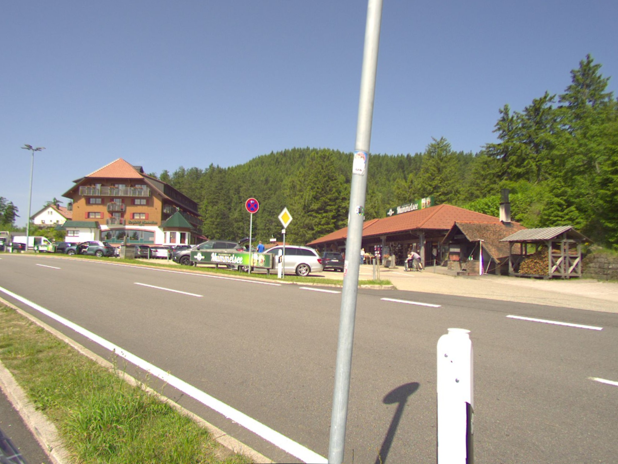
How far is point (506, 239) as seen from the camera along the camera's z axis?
80.0 ft

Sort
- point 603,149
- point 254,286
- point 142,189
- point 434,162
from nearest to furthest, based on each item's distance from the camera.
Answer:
point 254,286
point 603,149
point 434,162
point 142,189

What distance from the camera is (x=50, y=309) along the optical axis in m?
7.72

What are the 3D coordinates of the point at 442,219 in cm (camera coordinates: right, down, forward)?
(1107, -102, 3264)

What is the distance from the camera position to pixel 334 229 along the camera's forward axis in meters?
75.7

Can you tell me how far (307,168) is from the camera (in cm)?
7571

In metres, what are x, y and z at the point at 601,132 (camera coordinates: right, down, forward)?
(19.91, -6.63, 27.45)

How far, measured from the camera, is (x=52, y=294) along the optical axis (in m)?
9.86

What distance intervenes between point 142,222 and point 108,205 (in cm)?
783

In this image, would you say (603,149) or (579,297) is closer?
(579,297)

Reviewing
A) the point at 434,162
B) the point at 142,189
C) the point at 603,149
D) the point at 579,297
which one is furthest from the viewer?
the point at 142,189

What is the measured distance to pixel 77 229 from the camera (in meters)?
75.2

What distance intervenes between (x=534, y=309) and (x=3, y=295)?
12.8 metres

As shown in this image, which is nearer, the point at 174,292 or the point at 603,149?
the point at 174,292

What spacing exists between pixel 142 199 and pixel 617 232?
76.2 m

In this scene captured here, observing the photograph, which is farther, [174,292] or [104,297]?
[174,292]

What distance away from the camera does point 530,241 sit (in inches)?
979

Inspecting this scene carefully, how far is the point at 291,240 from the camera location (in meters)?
69.9

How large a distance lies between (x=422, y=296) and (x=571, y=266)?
15.9 meters

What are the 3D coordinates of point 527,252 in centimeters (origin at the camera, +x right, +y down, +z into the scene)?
(1357, 126, 2482)

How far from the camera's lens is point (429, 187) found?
227ft

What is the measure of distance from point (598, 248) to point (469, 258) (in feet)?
23.8

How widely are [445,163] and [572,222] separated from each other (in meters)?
48.7
